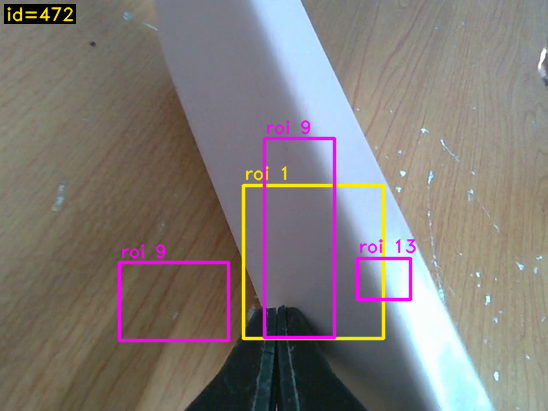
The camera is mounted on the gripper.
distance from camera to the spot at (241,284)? 13.5 cm
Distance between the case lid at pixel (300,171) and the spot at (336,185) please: 1.0 cm
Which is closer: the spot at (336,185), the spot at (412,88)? the spot at (336,185)
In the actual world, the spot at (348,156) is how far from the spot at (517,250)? 22.4 cm
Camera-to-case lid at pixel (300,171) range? 7.3 cm
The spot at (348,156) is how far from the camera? 6.9 cm
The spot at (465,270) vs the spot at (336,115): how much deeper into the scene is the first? 12.7 cm
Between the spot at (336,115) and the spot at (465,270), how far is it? 17.3 cm
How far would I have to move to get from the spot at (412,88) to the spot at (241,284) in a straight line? 18.7 cm
